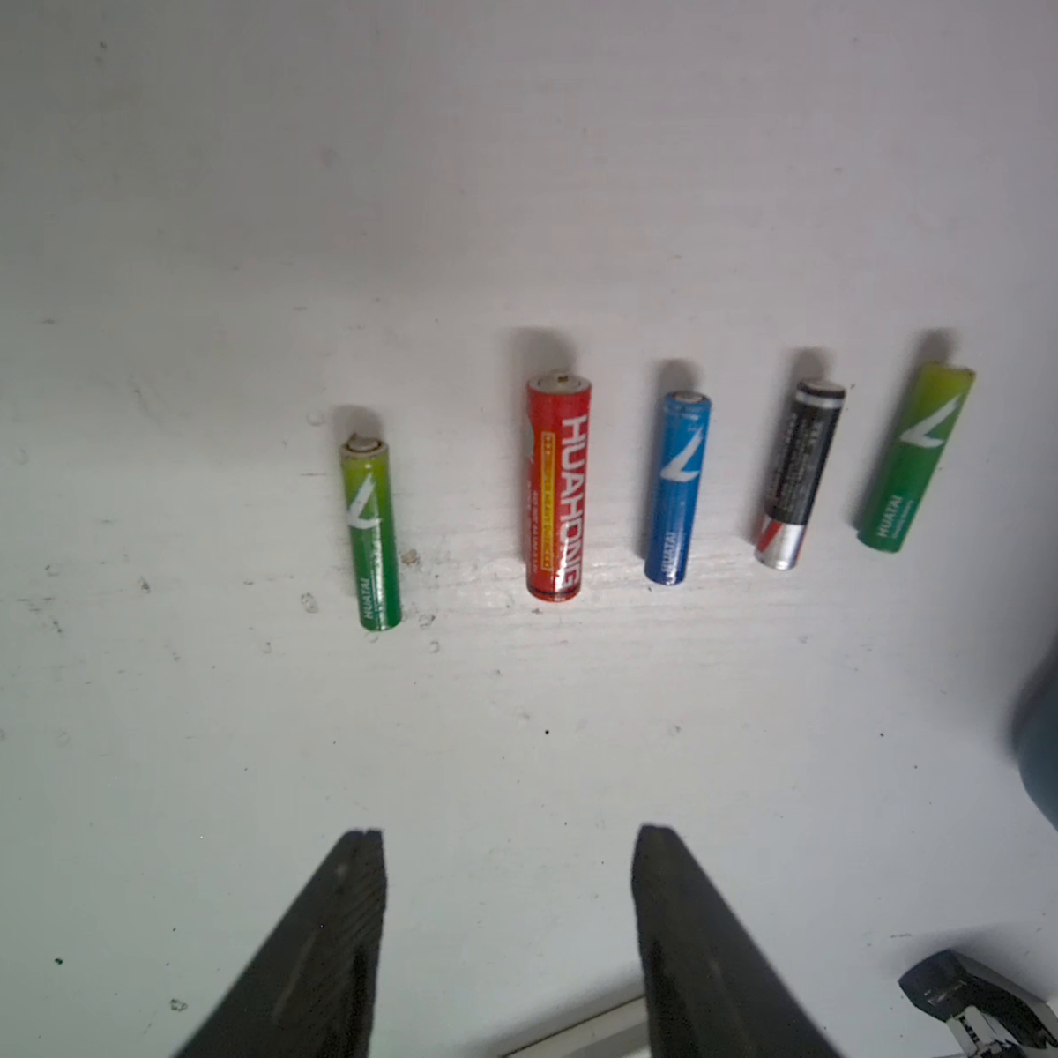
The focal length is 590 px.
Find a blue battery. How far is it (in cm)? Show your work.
Pixel: (685, 409)
Edge pixels: (659, 582), (689, 392)
Size in the image = sqrt((689 - 659)^2 + (582 - 392)^2) = 192 px
True size: about 4.3 cm
Distance from the camera = focal length * true size / size in the image = 590 * 4.3 / 192 = 13.2 cm
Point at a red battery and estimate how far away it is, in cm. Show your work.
Pixel: (555, 490)
Edge pixels: (554, 601), (560, 372)
Size in the image = sqrt((560 - 554)^2 + (601 - 372)^2) = 229 px
True size: about 4.8 cm
Distance from the camera = focal length * true size / size in the image = 590 * 4.8 / 229 = 12.4 cm
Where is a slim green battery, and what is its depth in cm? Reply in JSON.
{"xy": [938, 394], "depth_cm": 13.2}
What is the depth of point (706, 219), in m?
0.118
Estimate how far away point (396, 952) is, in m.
0.215
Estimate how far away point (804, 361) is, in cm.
13.3
